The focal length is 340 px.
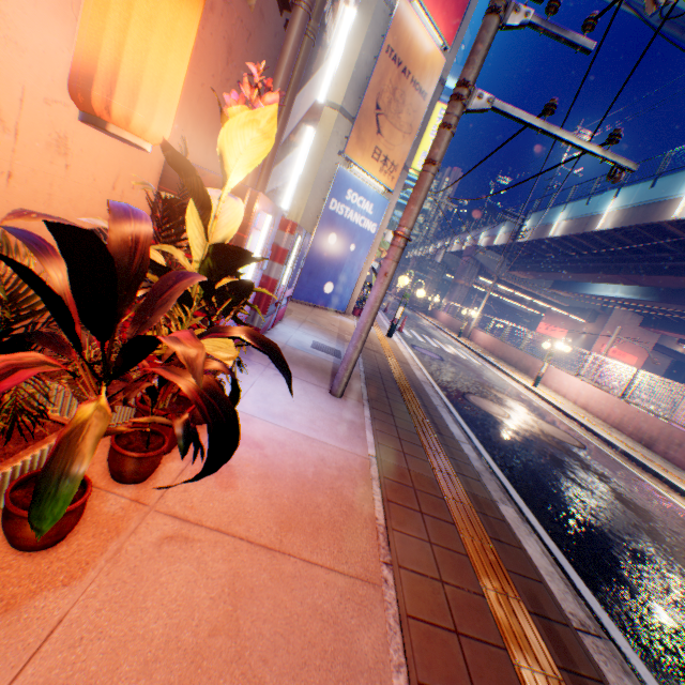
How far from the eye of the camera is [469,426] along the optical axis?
6.74m

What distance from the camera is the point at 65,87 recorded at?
1.96 m

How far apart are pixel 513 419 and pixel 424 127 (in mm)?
10277

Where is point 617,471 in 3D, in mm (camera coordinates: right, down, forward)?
(6284, 2952, 7840)

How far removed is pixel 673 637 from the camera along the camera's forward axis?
3.13 meters

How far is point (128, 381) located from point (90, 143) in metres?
1.63

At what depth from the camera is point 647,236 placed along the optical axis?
18562mm

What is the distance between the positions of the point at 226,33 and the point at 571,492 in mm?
7517

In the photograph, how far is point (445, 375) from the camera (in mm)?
10836

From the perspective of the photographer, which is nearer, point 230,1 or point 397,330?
point 230,1

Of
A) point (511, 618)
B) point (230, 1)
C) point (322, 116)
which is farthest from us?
point (322, 116)

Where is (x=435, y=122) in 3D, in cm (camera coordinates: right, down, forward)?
(347, -825, 1285)

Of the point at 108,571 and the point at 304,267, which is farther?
the point at 304,267

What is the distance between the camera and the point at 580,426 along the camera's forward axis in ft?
36.5

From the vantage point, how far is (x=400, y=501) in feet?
10.2

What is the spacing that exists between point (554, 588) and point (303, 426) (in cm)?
260

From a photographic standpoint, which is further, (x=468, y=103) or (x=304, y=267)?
(x=304, y=267)

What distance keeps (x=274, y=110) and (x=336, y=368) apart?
187 inches

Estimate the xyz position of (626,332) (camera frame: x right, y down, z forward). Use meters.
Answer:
(32.80, -1.17, 39.53)

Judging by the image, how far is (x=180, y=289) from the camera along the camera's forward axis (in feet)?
6.01

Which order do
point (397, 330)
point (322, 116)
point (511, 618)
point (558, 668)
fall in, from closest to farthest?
1. point (558, 668)
2. point (511, 618)
3. point (322, 116)
4. point (397, 330)

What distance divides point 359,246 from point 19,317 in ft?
36.8

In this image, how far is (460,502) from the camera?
138 inches
